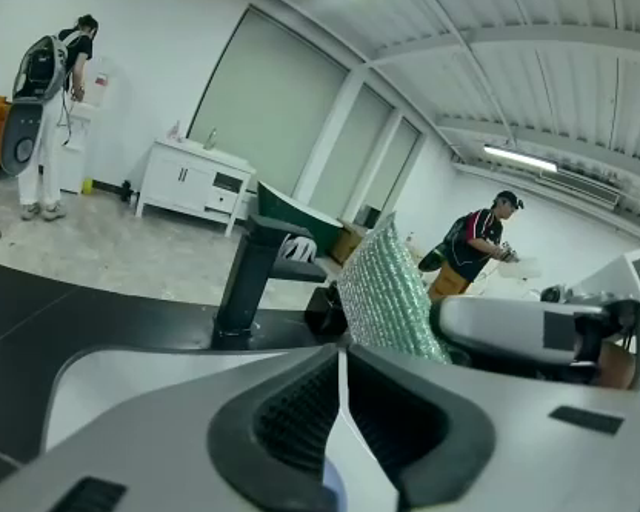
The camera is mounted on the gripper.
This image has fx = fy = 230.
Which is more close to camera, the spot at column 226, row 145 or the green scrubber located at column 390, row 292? green scrubber located at column 390, row 292
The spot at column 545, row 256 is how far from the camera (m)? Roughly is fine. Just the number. 2.93
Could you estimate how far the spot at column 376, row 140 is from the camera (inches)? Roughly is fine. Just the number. 131
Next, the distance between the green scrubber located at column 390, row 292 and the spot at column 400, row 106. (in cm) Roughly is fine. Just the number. 402
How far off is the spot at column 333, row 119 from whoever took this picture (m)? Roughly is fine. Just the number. 2.78
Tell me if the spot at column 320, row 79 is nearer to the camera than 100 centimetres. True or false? false
